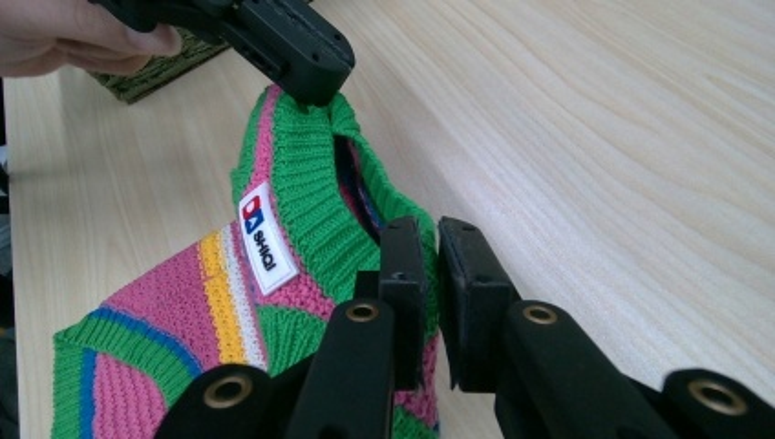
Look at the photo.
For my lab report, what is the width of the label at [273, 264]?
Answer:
About 12 mm.
